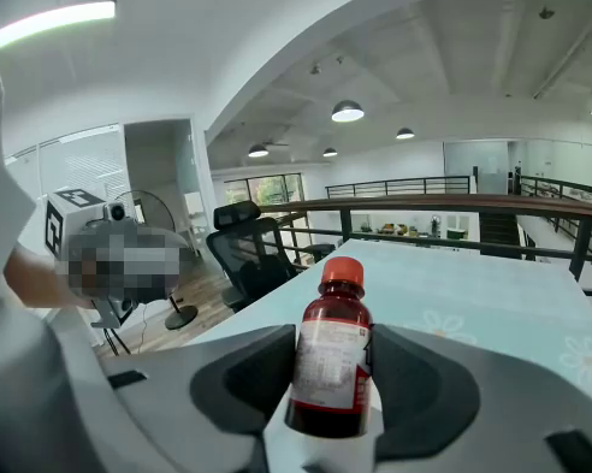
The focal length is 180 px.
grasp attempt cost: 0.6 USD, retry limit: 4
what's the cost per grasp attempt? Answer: The grasp attempt cost is 0.6 USD.
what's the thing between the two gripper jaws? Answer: A small dark reddish-brown bottle with a label is between the jaws.
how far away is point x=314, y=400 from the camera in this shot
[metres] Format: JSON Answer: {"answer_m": 0.07}
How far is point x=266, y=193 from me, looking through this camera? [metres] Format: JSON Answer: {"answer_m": 6.53}
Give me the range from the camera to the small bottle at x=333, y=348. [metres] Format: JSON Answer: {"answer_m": 0.08}
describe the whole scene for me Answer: A gripper holds a small red-capped bottle at a pale blue table with flower patterns, on an upper level with a railing. A black office chair, a standing fan and another handheld device with a printed marker are off to the left. Behind the railing is a bright open space with white walls and hanging dome lamps.
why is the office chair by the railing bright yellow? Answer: It isn't yellow, the office chair by the railing is black.
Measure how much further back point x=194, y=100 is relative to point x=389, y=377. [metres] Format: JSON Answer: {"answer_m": 2.02}
